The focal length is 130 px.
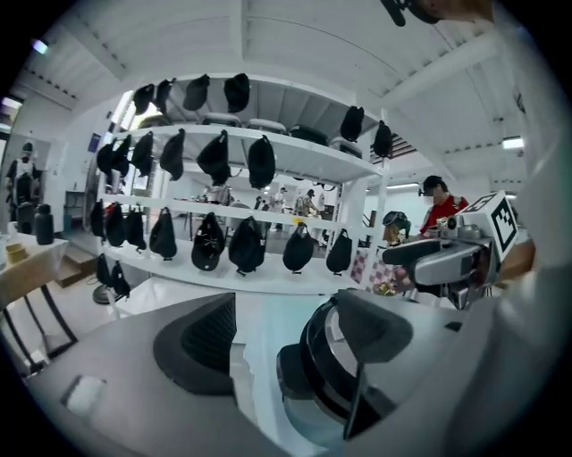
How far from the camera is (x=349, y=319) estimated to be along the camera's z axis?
0.225ft

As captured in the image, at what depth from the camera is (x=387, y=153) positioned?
2.412ft

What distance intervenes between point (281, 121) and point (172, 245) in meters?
1.271

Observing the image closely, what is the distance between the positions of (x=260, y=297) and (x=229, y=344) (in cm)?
55.6

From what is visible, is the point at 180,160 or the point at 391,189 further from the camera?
the point at 391,189

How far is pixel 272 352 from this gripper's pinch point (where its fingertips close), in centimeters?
36.2

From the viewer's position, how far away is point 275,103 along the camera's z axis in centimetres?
80.7

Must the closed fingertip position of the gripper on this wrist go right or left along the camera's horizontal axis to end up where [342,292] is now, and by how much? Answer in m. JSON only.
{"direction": "right", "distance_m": 0.032}

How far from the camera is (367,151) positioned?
46.79 inches

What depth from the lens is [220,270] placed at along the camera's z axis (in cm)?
73.7

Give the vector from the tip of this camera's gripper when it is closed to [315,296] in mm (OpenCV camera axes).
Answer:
(129, 296, 521)

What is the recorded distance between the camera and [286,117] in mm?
961

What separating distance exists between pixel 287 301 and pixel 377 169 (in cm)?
97.2

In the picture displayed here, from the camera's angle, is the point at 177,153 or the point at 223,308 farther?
the point at 177,153

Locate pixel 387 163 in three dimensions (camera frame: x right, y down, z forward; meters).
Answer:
(0.709, -0.458, 0.780)

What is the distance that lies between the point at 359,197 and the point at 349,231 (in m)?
0.703

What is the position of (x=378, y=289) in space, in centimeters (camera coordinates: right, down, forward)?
(42.1, 28.8, 52.6)

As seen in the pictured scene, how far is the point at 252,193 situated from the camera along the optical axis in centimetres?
507.4

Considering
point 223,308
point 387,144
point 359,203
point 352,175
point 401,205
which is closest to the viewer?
point 223,308

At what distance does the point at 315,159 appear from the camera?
0.806m

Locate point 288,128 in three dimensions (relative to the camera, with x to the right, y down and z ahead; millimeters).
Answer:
(4, -952, 1125)

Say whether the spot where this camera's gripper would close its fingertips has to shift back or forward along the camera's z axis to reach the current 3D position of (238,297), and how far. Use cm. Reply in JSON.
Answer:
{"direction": "forward", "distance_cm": 43.6}

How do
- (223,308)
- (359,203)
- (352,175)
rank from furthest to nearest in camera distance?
(359,203) → (352,175) → (223,308)

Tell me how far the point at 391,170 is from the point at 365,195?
310.2cm

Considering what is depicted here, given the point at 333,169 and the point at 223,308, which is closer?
the point at 223,308

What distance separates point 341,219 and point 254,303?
115.6cm

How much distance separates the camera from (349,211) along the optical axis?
126.9 cm
